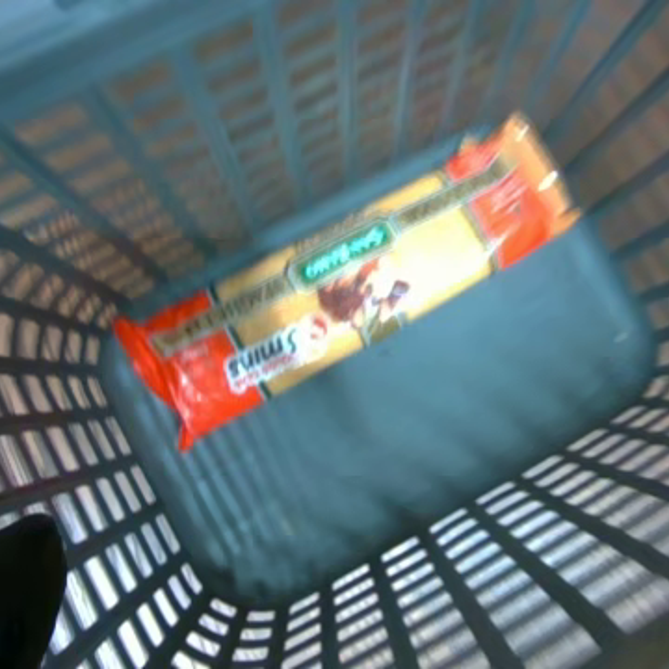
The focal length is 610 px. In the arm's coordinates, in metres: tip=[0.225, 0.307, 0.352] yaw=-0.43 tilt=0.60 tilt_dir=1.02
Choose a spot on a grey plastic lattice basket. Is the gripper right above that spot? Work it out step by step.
Grey plastic lattice basket: at (448, 513)
Spot straight below the gripper: (332, 448)
Offset right in the picture ≈ 0.081 m
Offset up in the picture ≈ -0.043 m
Picture right, in the arm's axes = (cos(yaw), sin(yaw)) = (cos(-0.43), sin(-0.43)) = (0.909, -0.417)
Picture up, in the arm's axes = (-sin(yaw), cos(yaw)) = (0.417, 0.909)
Move = offset right × picture right + offset up × picture up = 0.081 × (0.909, -0.417) + (-0.043) × (0.417, 0.909) = (0.056, -0.073) m
Goal = tip + move = (0.225, 0.307) + (0.056, -0.073) = (0.281, 0.234) m
Length of the move = √(0.056² + (-0.073)²) = 0.092 m
Lined up (within 0.02 m)? 0.092 ≥ 0.02, so no
